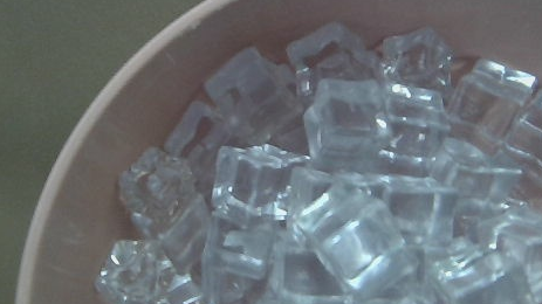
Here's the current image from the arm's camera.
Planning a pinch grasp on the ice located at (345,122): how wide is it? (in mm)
27 mm
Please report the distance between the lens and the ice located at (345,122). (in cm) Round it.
17 cm
